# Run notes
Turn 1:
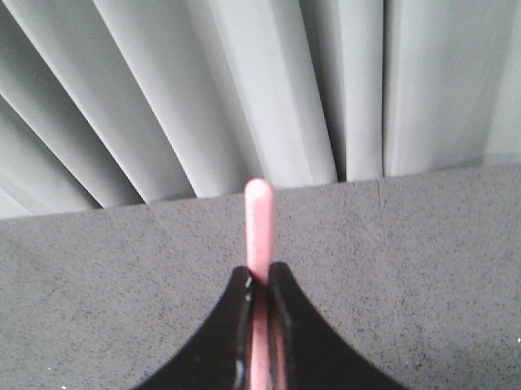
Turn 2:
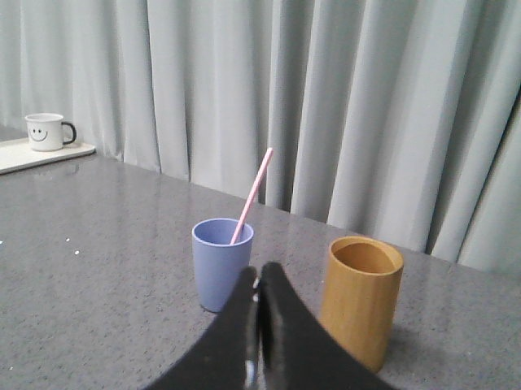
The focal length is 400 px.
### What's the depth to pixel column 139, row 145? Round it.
approximately 103cm

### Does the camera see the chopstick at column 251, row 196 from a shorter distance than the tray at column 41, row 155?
yes

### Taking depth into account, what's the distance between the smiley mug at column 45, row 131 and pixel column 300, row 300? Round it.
approximately 117cm

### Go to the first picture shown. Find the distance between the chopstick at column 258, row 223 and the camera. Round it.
approximately 10cm

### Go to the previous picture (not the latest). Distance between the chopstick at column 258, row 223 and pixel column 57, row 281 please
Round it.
approximately 47cm

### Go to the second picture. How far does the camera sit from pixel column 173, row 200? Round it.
approximately 86cm

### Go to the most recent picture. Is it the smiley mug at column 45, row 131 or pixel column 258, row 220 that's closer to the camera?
pixel column 258, row 220

